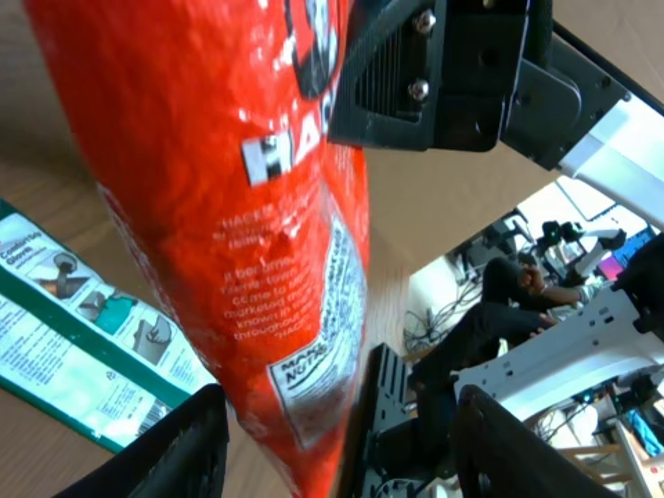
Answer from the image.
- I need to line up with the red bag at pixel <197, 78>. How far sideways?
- Roughly 16 millimetres to the left for the red bag at pixel <197, 78>.
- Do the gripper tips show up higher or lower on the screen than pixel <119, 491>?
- The gripper tips are higher in the photo.
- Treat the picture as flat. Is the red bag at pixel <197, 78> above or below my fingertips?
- In the picture, the red bag at pixel <197, 78> is above the fingertips.
